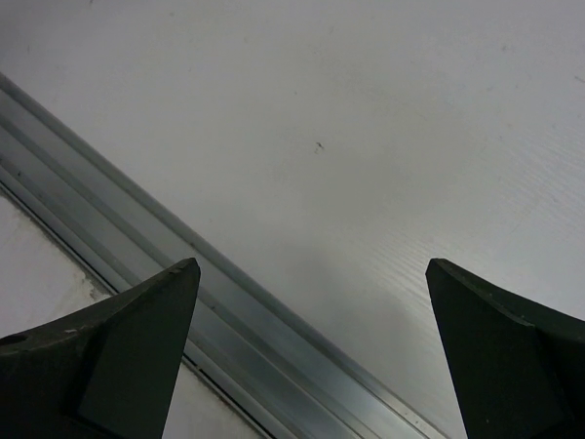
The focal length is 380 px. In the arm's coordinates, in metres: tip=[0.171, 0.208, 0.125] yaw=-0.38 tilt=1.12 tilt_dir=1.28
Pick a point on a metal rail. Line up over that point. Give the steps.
Metal rail: at (293, 384)
Where the gripper would land: (347, 288)
Gap right in the image ~ -0.041 m
Gap up in the image ~ -0.066 m
Image right, in the arm's axes = (cos(yaw), sin(yaw)) = (cos(-0.38), sin(-0.38)) = (0.929, -0.371)
Image up, in the arm's axes = (-sin(yaw), cos(yaw)) = (0.371, 0.929)
Move = gap right * image right + gap up * image up = -0.041 * (0.929, -0.371) + (-0.066) * (0.371, 0.929) = (-0.063, -0.046) m
New position = tip + move = (0.171, 0.208) + (-0.063, -0.046) = (0.108, 0.162) m
Length of the move = sqrt((-0.063)**2 + (-0.046)**2) = 0.078 m
Lined up before moving (within 0.02 m)? 0.078 >= 0.02, so no
